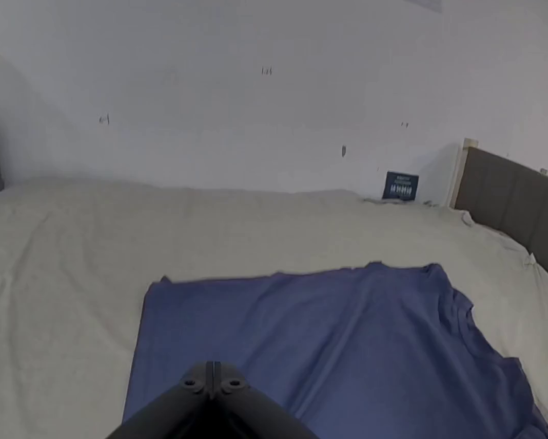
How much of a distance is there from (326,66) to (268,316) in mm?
988

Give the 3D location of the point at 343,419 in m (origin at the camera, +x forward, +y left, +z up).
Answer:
(0.301, -0.097, -0.240)

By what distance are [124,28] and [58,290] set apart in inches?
40.14

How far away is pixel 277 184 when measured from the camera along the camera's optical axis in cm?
120.1

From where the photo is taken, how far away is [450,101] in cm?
115.3

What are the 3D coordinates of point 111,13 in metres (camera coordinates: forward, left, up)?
(0.841, 0.588, 0.842)

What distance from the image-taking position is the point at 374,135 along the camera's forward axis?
1.18m

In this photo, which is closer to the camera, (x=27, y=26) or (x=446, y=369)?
(x=446, y=369)

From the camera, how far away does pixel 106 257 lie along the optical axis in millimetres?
530

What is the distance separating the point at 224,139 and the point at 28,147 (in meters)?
0.92

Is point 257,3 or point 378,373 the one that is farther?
point 257,3

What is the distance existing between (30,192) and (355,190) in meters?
1.34

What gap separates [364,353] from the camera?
1.335 ft

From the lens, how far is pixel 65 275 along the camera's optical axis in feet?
1.46

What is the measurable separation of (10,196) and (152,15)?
89.1 centimetres

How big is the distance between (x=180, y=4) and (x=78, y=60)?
0.47 metres

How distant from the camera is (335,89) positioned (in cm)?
109.0

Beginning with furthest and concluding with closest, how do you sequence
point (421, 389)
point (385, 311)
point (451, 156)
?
point (451, 156) > point (385, 311) > point (421, 389)

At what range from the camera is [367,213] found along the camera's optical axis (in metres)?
0.99

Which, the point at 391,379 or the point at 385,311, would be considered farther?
the point at 385,311

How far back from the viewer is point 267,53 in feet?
3.30

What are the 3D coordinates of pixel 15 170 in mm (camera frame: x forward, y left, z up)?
(997, 1209, 262)

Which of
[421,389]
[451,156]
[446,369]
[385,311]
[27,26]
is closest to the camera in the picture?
[421,389]
